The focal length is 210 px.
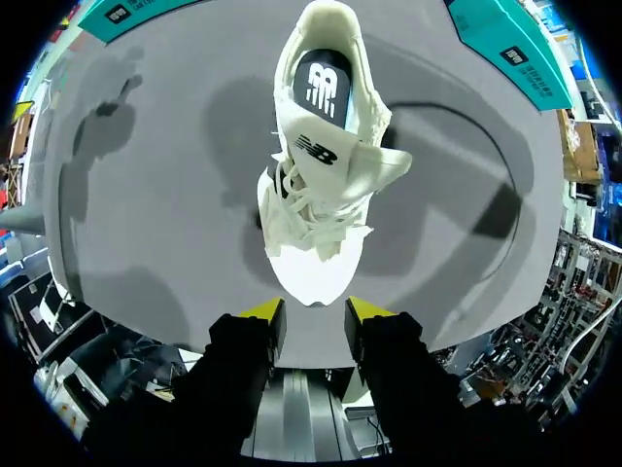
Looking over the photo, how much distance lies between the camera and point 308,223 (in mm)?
166

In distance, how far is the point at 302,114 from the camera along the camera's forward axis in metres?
0.12

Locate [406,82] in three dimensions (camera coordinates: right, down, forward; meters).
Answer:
(0.125, -0.194, 0.213)

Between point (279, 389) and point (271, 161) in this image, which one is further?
point (279, 389)

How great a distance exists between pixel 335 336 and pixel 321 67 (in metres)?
0.34

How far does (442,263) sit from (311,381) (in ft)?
1.82

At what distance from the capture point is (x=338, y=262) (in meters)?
0.19

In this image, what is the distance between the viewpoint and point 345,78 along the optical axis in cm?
16.8

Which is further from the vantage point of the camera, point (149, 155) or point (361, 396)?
point (361, 396)

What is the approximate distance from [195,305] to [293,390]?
1.454 feet

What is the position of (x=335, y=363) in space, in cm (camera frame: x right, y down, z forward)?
(3.4, 22.9, 28.2)

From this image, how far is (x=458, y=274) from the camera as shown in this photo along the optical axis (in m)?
0.27

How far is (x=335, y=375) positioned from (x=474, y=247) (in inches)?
24.90

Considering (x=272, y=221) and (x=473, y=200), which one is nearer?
(x=272, y=221)

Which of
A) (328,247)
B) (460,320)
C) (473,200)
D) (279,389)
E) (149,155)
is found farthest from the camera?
(279,389)

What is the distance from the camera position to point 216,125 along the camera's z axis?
8.14 inches

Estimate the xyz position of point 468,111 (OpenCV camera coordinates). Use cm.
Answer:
(24.7, -18.1, 22.5)

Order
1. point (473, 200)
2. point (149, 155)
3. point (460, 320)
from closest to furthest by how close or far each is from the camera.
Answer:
point (149, 155)
point (473, 200)
point (460, 320)

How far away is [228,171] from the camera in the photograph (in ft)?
0.72

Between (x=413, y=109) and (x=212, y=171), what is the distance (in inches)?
10.56

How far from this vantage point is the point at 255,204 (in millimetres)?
229

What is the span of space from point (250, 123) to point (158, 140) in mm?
135

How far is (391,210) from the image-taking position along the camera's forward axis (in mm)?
244
